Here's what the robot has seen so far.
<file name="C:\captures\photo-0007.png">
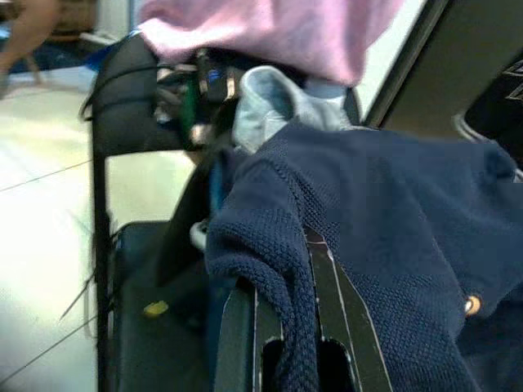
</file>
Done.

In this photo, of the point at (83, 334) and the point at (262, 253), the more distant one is the point at (83, 334).
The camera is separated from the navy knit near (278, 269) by 0.075 m.
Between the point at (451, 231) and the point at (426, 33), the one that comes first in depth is the point at (451, 231).
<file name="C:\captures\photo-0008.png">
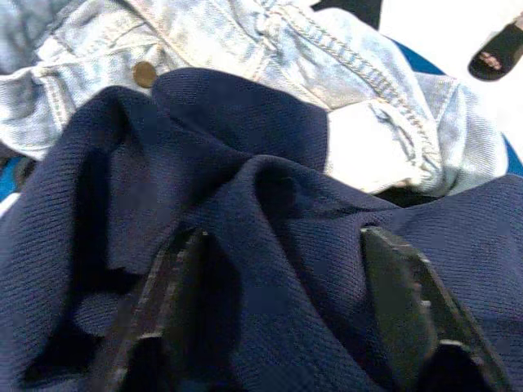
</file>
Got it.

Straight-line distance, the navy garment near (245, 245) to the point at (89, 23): 0.132 m.
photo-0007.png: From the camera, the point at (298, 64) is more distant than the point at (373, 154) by 0.232 m.
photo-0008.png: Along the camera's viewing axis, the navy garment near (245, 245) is 0.094 m out.
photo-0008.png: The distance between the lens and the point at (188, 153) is 0.103 m.
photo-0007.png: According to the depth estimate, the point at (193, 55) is 0.413 m from the camera.
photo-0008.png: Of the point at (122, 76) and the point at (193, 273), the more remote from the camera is the point at (122, 76).
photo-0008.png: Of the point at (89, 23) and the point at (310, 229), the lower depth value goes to the point at (310, 229).
